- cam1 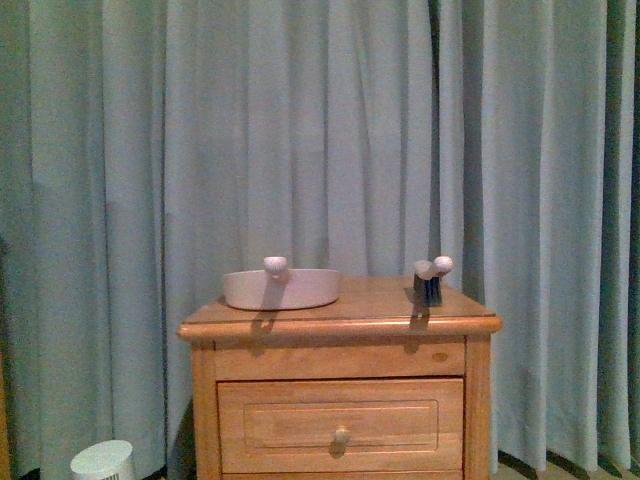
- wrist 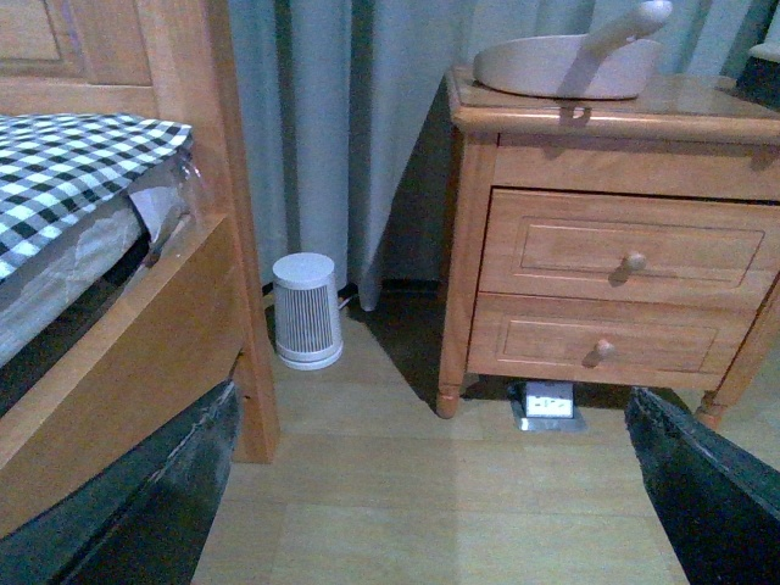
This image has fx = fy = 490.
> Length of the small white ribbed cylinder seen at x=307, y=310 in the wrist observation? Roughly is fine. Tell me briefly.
Roughly 23 cm at its longest.
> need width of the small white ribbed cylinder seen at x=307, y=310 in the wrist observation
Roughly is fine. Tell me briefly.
Something like 12 cm.
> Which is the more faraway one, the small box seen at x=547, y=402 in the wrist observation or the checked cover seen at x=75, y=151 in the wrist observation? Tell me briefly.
The small box sits farther back.
